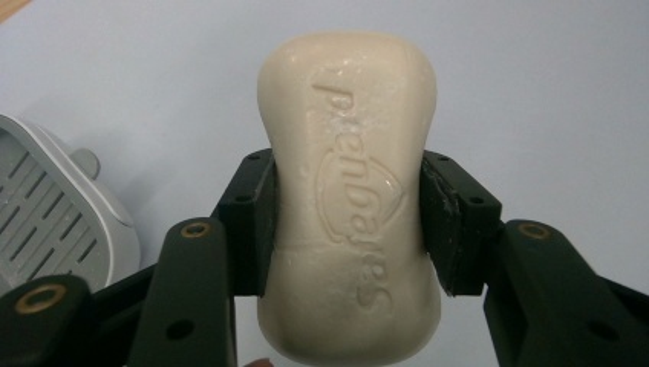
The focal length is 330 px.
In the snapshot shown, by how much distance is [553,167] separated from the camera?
216mm

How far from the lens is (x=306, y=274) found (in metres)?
0.07

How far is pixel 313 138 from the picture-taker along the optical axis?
0.07 metres

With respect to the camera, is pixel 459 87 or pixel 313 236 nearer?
pixel 313 236

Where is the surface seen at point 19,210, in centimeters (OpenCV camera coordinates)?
(-17.0, 1.5, 18.3)

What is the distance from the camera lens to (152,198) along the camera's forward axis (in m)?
0.21

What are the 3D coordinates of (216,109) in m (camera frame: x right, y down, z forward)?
(-0.074, -0.051, 0.226)

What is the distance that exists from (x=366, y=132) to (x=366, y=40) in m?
0.02

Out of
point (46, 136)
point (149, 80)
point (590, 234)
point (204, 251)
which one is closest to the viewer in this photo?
point (204, 251)

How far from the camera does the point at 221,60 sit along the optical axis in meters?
0.23

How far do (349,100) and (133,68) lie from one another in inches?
8.77

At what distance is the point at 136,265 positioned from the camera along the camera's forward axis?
0.605 feet

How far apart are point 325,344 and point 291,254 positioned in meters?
0.02

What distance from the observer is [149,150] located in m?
0.22

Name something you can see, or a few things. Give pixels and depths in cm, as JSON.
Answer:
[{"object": "grey dish", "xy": [52, 207], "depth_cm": 17.8}, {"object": "soap bar", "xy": [351, 199], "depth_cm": 7.5}]

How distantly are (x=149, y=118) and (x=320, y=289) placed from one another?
8.04 inches

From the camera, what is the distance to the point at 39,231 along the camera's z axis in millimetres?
178

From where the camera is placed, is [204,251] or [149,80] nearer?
[204,251]
